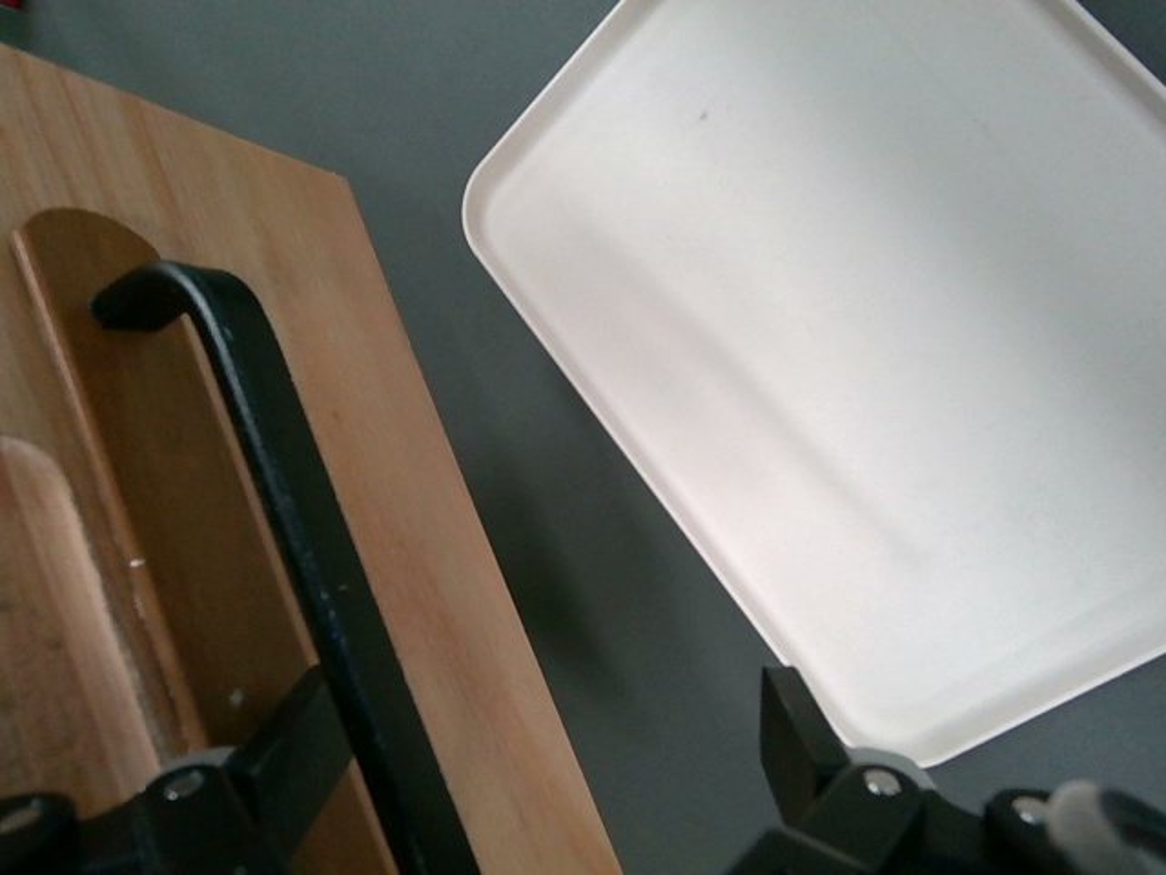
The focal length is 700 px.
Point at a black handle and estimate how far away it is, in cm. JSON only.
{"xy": [423, 828], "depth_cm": 11.7}
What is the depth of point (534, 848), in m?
0.188
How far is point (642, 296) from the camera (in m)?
0.376
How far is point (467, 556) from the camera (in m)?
0.217
